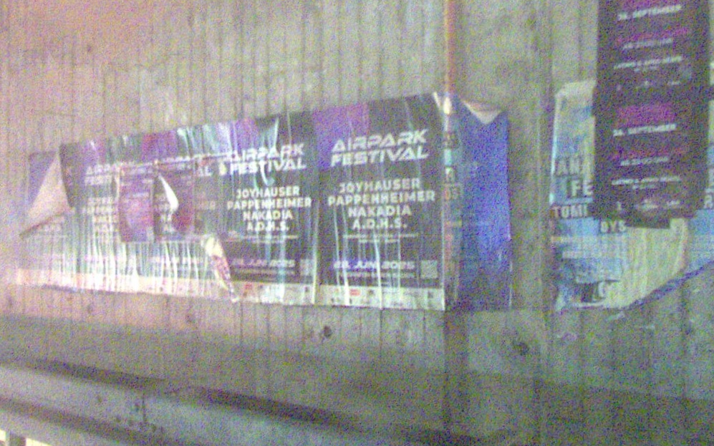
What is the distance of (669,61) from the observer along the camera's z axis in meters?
2.46

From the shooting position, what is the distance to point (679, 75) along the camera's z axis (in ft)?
7.99

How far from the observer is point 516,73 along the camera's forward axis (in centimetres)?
275

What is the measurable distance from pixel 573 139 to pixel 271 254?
4.50 ft

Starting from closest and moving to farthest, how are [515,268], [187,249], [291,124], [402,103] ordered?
1. [515,268]
2. [402,103]
3. [291,124]
4. [187,249]

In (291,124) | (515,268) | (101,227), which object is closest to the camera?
(515,268)

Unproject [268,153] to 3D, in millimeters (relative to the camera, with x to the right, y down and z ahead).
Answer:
(-416, -312, 3283)

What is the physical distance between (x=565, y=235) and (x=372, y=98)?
94cm

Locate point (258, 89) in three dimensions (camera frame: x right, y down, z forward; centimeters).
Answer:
(-47, -61, 334)

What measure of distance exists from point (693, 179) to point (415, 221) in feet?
3.13

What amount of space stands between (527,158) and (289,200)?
3.44 ft

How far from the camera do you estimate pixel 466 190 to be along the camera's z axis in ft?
9.35

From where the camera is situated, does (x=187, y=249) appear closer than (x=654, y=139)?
No

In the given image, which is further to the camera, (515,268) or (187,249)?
(187,249)

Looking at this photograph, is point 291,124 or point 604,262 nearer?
point 604,262

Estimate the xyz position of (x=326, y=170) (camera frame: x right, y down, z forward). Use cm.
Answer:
(-14, -22, 312)

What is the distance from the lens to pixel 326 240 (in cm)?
314

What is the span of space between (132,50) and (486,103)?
2.02 metres

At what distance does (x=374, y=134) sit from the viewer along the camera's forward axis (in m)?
2.99

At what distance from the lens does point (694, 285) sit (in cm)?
242

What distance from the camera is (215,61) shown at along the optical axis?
347 cm

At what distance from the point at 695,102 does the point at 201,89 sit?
2.13m

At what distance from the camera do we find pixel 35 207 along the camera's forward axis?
4128mm
